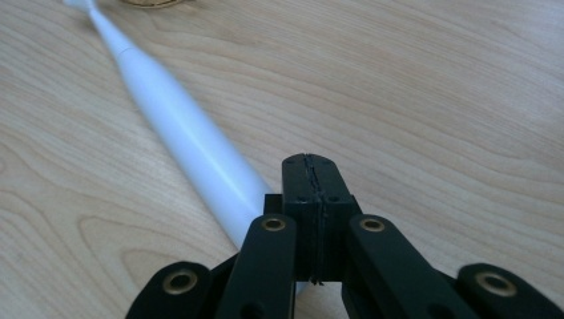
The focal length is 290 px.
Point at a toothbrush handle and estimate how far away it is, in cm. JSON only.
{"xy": [189, 146], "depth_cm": 13.4}
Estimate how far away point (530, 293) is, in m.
0.052
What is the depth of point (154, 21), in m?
0.193
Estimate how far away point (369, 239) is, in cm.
6.5
